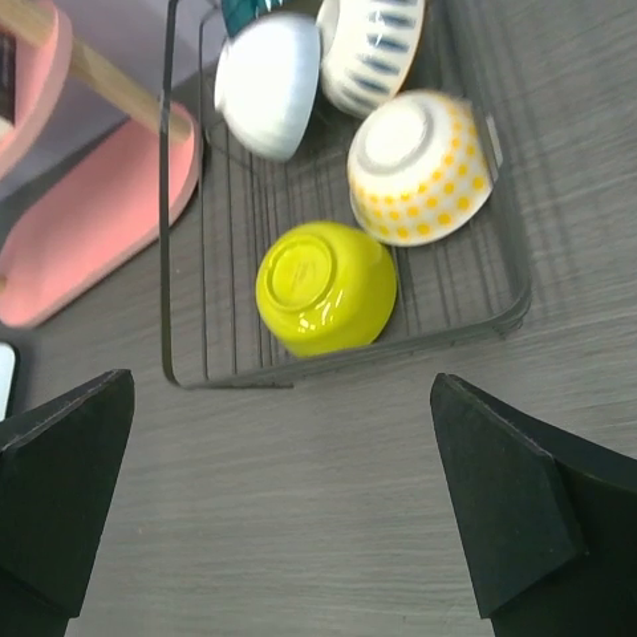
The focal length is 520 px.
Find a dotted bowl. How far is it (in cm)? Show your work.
Location: (421, 182)
Edges: (394, 100), (435, 239)
Size in the image = √((435 - 394)² + (239 - 100)²) = 145 px
Actual size ≈ 10.2 cm
Depth = focal length · actual size / size in the image = 520 · 10.2 / 145 = 36.6 cm
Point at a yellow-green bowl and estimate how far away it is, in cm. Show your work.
Location: (327, 278)
Edges: (256, 300), (394, 272)
Size in the image = √((394 - 256)² + (300 - 272)²) = 141 px
Actual size ≈ 10.6 cm
Depth = focal length · actual size / size in the image = 520 · 10.6 / 141 = 39.1 cm
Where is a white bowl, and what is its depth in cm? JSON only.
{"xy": [267, 73], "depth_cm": 39.9}
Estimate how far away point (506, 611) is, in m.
0.098
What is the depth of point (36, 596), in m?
0.094
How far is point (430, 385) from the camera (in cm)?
37.5
